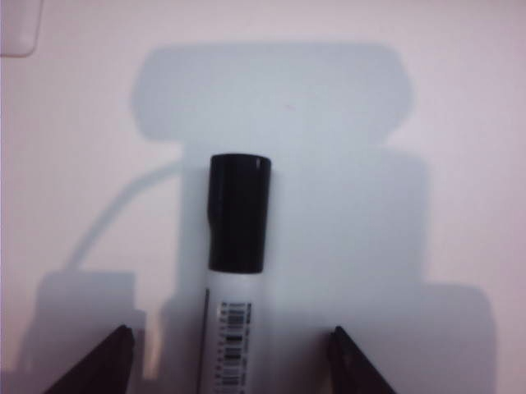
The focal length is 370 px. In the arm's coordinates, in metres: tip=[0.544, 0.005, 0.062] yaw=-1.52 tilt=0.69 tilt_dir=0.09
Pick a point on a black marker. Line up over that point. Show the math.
Black marker: at (237, 272)
Spot straight below the gripper: (232, 340)
Gap right in the image ≈ 0.001 m
Gap up in the image ≈ 0.018 m
Image right, in the arm's axes = (cos(yaw), sin(yaw)) = (cos(-1.52), sin(-1.52)) = (0.051, -0.999)
Image up, in the arm's axes = (-sin(yaw), cos(yaw)) = (0.999, 0.051)
Move = gap right * image right + gap up * image up = 0.001 * (0.051, -0.999) + 0.018 * (0.999, 0.051) = (0.018, 0.000) m
Target = tip + move = (0.544, 0.005) + (0.018, 0.000) = (0.562, 0.005) m
Distance to move = sqrt(0.018^2 + 0.000^2) = 0.018 m
Already lined up (within 0.02 m)? 0.018 < 0.02, so yes
